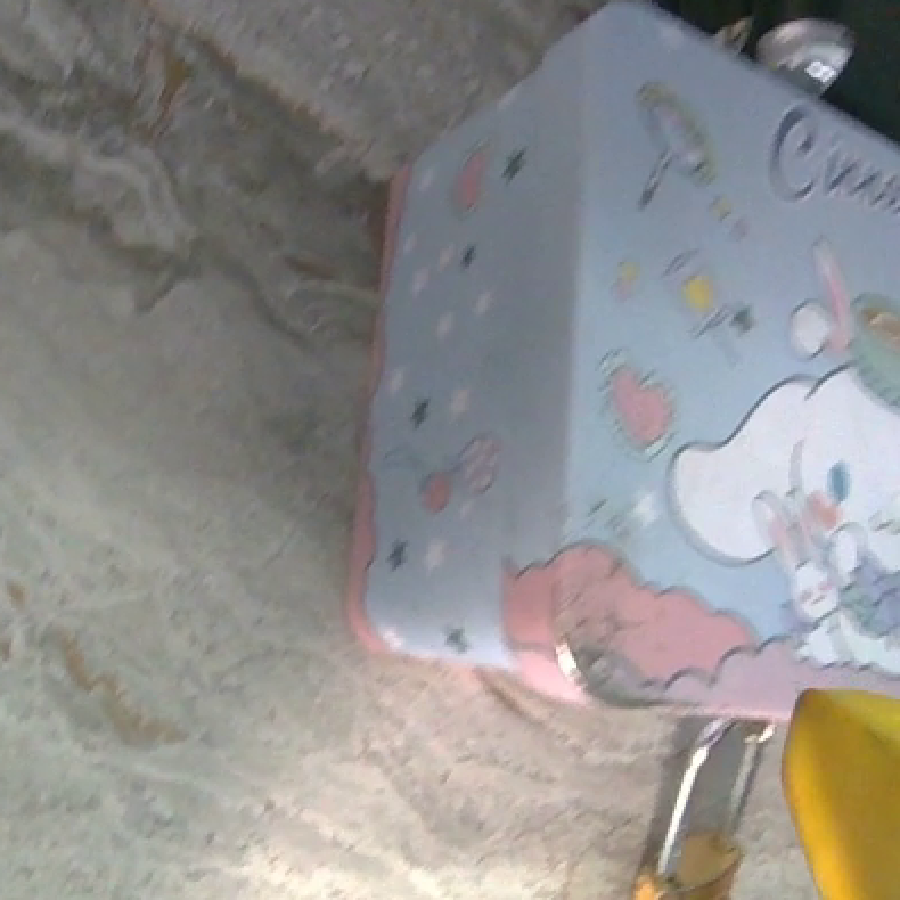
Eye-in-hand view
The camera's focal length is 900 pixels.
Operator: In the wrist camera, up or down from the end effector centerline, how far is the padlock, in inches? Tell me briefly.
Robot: Estimate: 5.0 inches down.
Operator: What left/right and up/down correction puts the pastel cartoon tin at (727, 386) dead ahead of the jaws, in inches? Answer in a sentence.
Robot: 2.7 inches right and 0.2 inches up should do it.
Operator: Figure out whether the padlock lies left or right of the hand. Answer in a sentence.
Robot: It's right for the padlock.
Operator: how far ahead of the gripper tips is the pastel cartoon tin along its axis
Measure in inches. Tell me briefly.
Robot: 3.3 inches or so.
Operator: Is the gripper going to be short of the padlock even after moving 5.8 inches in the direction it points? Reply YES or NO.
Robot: NO
